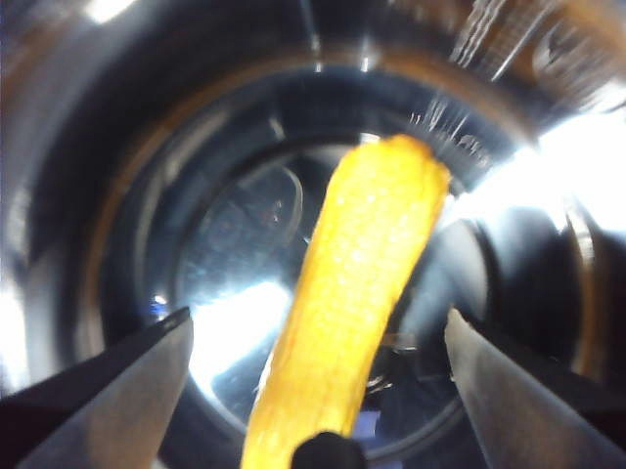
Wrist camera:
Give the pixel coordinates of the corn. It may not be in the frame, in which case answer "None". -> (358, 293)
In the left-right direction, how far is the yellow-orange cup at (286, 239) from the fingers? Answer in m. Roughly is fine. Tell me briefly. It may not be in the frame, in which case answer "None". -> None
